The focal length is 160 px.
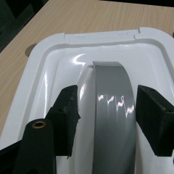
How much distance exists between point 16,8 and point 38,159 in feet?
5.431

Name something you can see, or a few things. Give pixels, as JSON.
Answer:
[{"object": "white box lid", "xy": [48, 72]}]

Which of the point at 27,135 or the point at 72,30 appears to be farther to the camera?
the point at 72,30

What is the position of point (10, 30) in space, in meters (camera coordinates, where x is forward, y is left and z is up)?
(1.665, 0.795, 0.585)

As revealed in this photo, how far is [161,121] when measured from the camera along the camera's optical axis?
0.239 feet

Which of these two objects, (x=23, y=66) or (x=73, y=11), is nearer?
(x=23, y=66)

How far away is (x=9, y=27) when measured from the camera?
1.701 m

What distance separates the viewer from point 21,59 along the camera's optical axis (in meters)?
0.383

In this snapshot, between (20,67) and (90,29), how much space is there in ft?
0.653

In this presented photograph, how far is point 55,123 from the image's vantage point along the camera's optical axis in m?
0.075

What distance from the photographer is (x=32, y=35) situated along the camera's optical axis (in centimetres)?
43.0

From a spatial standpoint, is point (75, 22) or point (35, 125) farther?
point (75, 22)

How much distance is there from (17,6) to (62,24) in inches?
49.04

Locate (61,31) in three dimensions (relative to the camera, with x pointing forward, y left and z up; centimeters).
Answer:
(42.3, 6.8, 14.8)

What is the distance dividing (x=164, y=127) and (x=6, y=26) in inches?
78.65

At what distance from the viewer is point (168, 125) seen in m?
0.072

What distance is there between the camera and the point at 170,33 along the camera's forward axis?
367mm

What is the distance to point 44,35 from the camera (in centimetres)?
42.4
